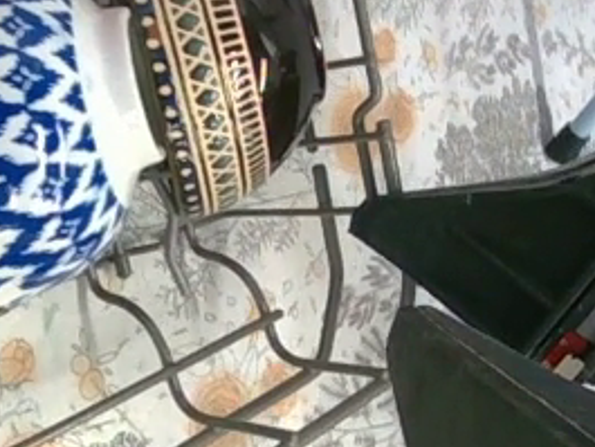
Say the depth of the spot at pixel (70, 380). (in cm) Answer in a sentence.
The spot at pixel (70, 380) lies at roughly 37.3 cm from the camera.
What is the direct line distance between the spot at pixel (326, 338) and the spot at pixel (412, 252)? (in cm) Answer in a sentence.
The estimated distance from the spot at pixel (412, 252) to the spot at pixel (326, 338) is 12.9 cm.
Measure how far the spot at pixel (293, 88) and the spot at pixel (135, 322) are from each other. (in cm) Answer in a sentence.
The straight-line distance between the spot at pixel (293, 88) and the spot at pixel (135, 322) is 14.4 cm.
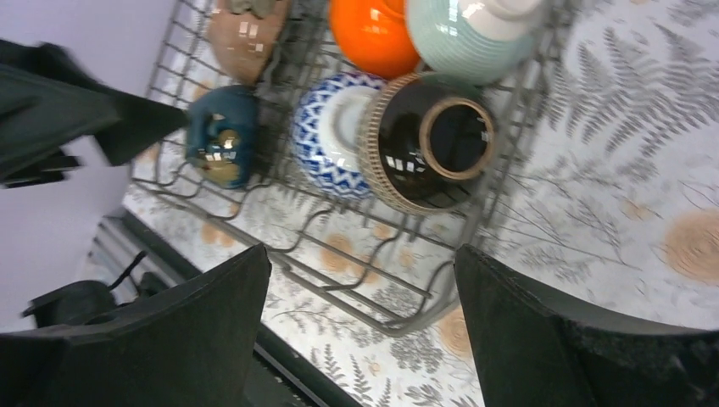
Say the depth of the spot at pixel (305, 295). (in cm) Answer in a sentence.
The spot at pixel (305, 295) lies at roughly 39.4 cm from the camera.
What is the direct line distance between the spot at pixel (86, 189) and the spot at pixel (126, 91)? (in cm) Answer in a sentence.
The estimated distance from the spot at pixel (126, 91) to the spot at pixel (86, 189) is 18.7 cm.
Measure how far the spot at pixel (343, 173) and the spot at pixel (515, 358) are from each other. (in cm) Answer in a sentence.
The straight-line distance between the spot at pixel (343, 173) and the spot at pixel (515, 358) is 22.6 cm.
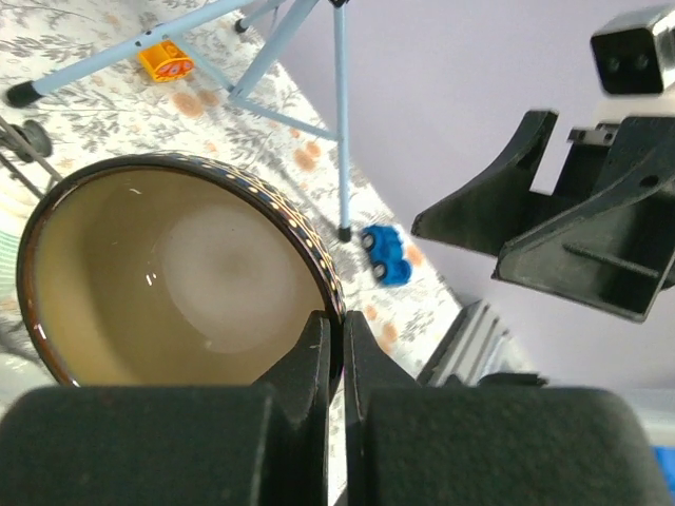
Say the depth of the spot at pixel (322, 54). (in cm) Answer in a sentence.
The spot at pixel (322, 54) lies at roughly 78.8 cm from the camera.
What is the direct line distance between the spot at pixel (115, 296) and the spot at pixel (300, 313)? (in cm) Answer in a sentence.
The estimated distance from the spot at pixel (300, 313) to the spot at pixel (115, 296) is 7.4 cm.
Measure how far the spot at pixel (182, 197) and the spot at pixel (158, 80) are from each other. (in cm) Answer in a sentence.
The straight-line distance between the spot at pixel (182, 197) and the spot at pixel (158, 80) is 46.9 cm.
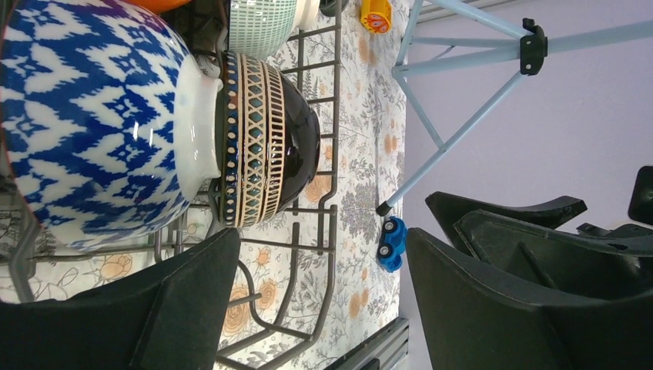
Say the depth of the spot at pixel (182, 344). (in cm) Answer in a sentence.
The spot at pixel (182, 344) lies at roughly 9.0 cm from the camera.
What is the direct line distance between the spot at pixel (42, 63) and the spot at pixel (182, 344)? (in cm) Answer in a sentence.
The estimated distance from the spot at pixel (182, 344) to the spot at pixel (42, 63) is 9.8 cm.
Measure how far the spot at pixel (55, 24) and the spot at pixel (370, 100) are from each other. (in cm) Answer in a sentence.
The straight-line distance between the spot at pixel (55, 24) and the spot at pixel (370, 100) is 49.7 cm.
